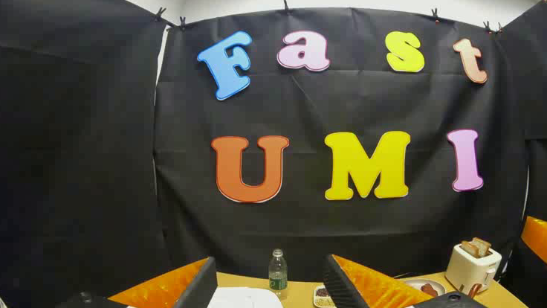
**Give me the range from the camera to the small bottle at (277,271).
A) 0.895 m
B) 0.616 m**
B) 0.616 m

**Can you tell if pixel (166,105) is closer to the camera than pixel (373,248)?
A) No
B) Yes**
A) No

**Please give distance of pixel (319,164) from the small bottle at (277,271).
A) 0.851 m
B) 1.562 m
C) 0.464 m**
C) 0.464 m

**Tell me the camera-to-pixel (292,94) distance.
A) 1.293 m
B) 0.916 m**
B) 0.916 m

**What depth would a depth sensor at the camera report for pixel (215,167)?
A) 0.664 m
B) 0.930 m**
B) 0.930 m

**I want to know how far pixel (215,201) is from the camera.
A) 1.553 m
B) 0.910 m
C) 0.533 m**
B) 0.910 m

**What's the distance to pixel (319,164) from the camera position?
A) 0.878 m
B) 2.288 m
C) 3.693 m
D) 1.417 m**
A) 0.878 m

